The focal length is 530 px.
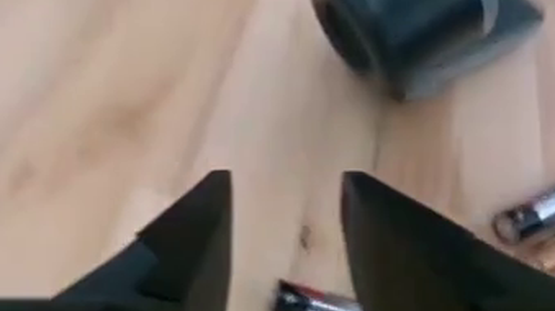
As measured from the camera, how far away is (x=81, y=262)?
0.203m

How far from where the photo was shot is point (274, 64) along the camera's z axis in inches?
10.52

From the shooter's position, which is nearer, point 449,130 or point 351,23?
point 351,23

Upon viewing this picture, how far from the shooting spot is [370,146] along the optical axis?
25.3 centimetres

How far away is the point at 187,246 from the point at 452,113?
225mm

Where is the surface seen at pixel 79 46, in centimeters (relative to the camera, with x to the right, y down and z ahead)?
(-9.8, -5.3, 25.0)

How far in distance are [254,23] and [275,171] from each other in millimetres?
87

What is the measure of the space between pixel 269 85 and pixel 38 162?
4.40 inches

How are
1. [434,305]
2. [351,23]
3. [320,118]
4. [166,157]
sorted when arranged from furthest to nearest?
[320,118] → [166,157] → [351,23] → [434,305]

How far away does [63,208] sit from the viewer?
0.211 metres

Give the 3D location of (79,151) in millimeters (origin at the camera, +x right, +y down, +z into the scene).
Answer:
(-86, -2, 225)

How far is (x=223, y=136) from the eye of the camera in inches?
9.50

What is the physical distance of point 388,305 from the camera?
0.083 metres

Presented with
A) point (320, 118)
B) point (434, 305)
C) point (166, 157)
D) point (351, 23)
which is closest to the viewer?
point (434, 305)

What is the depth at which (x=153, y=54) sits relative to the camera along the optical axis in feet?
0.841

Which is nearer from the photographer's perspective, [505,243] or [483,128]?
[505,243]

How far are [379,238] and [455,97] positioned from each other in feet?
0.694

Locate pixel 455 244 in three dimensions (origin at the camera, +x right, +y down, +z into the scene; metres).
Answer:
(0.024, 0.012, 0.075)

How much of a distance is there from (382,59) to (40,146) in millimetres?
148

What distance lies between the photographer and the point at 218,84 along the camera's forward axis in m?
0.255

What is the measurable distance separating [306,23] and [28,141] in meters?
0.153

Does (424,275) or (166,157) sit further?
(166,157)

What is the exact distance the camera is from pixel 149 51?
0.842ft
